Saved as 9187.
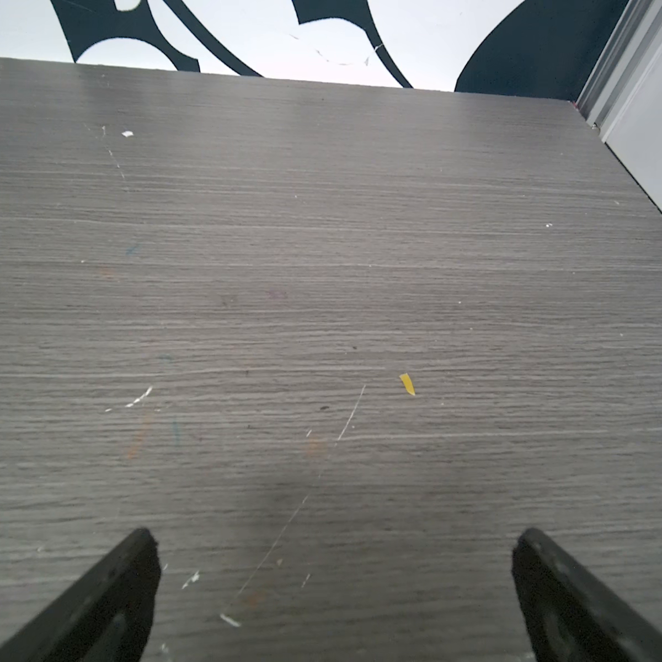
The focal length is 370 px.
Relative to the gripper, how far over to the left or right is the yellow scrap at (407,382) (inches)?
Right: 1.4 inches

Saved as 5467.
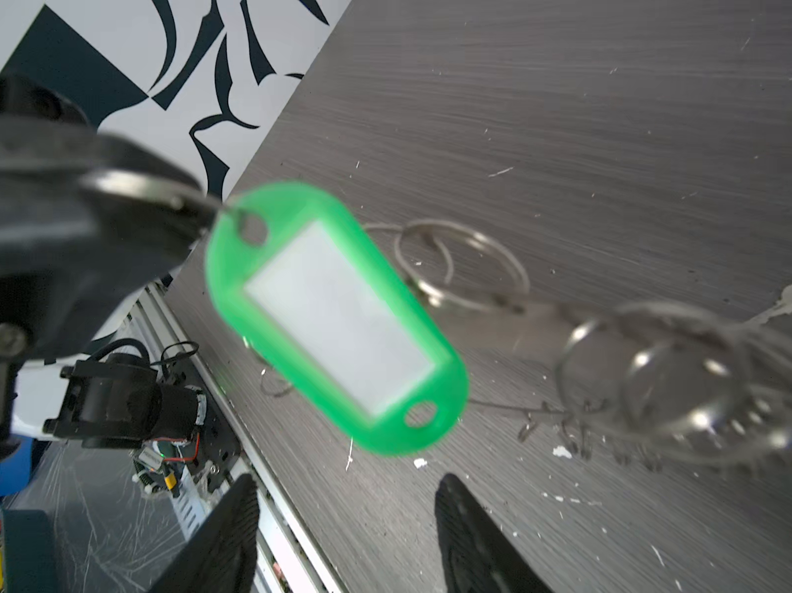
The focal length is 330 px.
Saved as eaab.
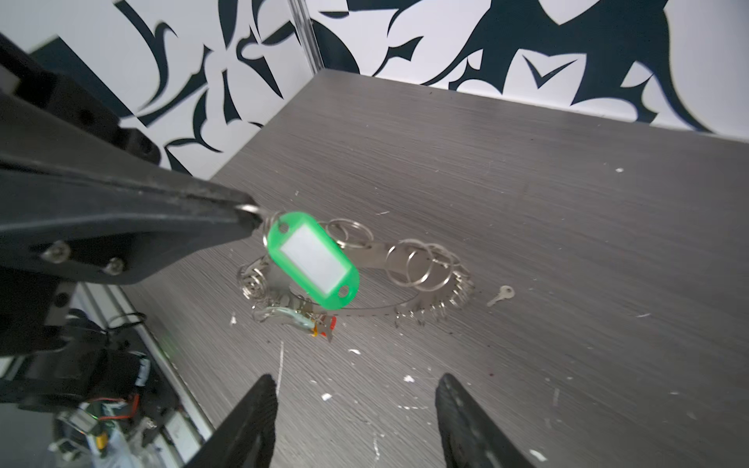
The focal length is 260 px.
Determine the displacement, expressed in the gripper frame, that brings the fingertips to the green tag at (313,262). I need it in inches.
Left: 0.7 inches, then up: 1.2 inches, then forward: 1.2 inches

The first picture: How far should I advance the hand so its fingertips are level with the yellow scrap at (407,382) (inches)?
Approx. 3.5 inches

